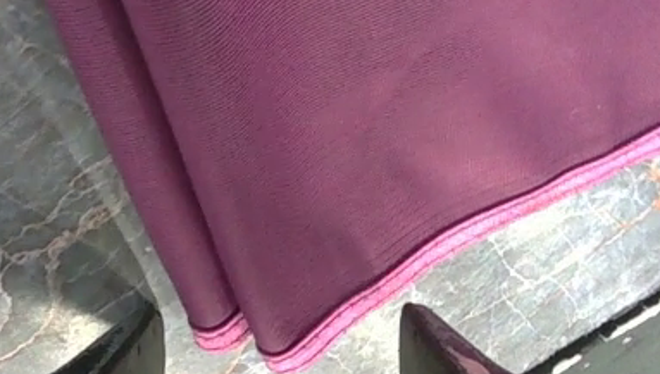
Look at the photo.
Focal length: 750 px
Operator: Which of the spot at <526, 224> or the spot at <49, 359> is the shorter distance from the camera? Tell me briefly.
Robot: The spot at <49, 359>, it seems.
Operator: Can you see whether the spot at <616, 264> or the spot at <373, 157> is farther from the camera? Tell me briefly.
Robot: The spot at <616, 264> lies farther out.
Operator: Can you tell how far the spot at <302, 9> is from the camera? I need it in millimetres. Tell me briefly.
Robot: Close to 121 mm.
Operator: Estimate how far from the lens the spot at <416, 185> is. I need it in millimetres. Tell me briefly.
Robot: Approximately 155 mm.
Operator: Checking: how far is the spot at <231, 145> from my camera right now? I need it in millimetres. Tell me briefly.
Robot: I'd estimate 126 mm.
